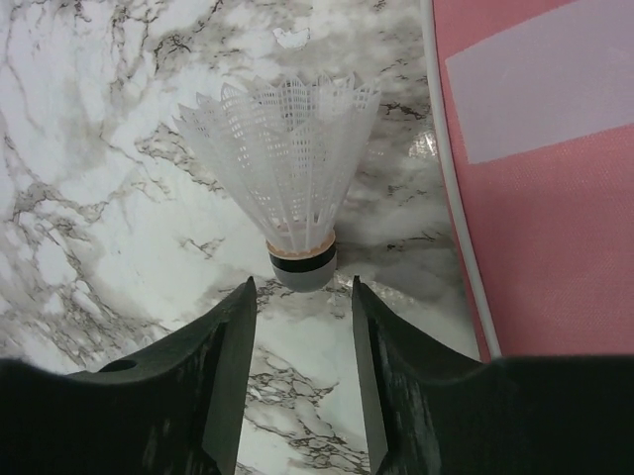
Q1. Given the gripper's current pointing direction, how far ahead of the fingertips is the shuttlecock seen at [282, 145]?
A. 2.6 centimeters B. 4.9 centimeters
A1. A.

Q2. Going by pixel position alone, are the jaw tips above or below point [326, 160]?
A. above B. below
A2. B.

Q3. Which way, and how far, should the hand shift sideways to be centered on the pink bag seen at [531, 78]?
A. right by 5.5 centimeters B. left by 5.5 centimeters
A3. A.

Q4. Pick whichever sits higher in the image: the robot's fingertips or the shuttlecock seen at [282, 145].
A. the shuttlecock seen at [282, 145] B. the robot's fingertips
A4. A.

